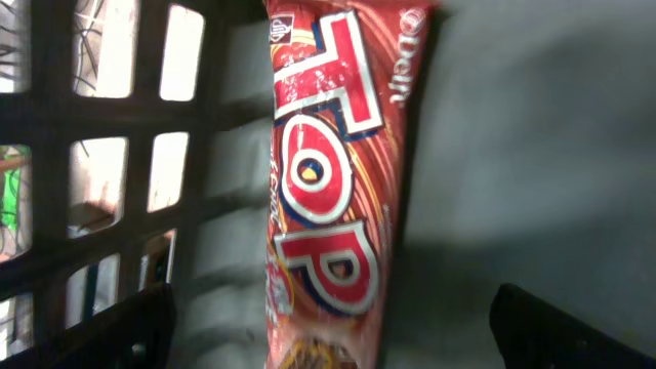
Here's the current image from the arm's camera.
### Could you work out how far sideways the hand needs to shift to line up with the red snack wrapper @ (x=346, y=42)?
Right: 0.2 inches.

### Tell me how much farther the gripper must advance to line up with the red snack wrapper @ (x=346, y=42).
Around 1.0 inches.

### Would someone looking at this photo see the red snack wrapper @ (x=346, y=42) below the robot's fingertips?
No.

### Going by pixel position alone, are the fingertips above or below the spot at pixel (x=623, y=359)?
Above.

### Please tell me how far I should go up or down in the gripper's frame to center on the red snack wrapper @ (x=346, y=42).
Up: 2.7 inches.

